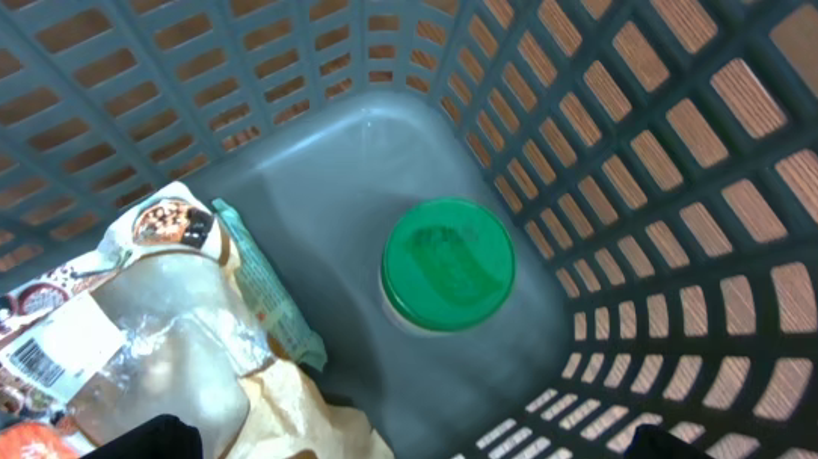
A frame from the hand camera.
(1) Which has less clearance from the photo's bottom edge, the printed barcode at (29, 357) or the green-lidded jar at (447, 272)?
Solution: The printed barcode.
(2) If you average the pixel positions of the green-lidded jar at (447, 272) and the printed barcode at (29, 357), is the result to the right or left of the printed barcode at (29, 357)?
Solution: Right.
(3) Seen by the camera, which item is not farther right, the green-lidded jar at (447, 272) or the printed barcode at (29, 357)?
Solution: The printed barcode.
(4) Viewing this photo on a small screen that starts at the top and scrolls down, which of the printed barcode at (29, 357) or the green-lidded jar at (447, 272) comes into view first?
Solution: The green-lidded jar.
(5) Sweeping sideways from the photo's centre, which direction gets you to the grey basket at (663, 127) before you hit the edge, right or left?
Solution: Right.
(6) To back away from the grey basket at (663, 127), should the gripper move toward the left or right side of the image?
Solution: Left.
